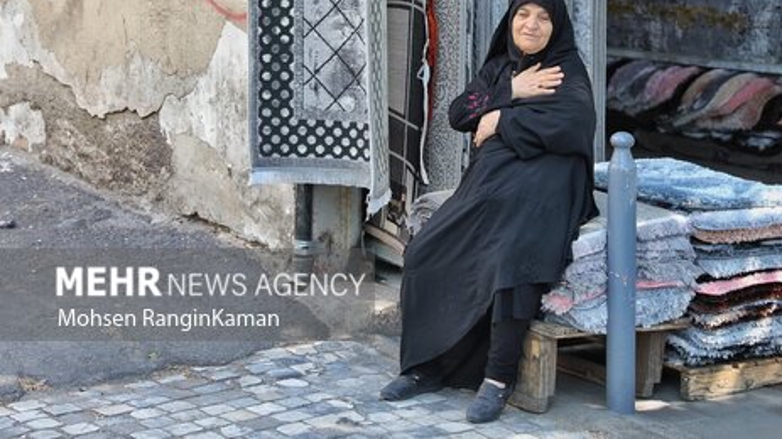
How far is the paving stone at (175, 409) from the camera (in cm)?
1147.7
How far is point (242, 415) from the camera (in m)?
11.257
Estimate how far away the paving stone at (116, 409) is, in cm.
1139.4
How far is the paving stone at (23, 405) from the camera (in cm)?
1144.7
